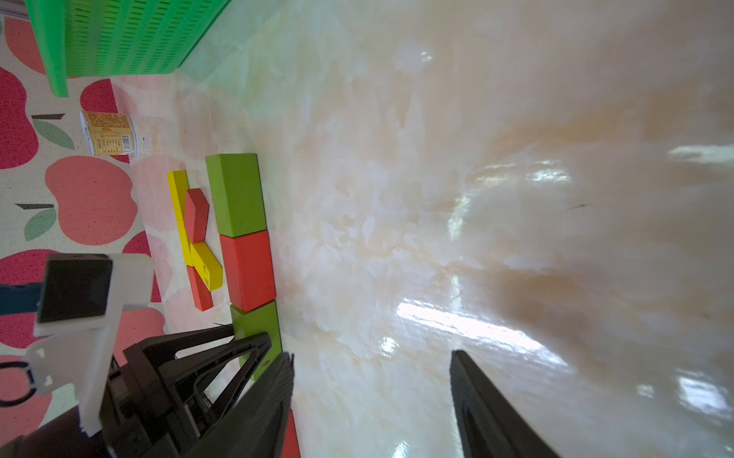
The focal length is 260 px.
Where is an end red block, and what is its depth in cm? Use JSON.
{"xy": [197, 205], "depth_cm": 29.7}
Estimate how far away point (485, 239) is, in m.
0.111
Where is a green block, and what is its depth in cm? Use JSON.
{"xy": [233, 170], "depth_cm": 19.9}
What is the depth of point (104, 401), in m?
0.143
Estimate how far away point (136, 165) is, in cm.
53.6
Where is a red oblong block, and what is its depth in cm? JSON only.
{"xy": [200, 298], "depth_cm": 35.2}
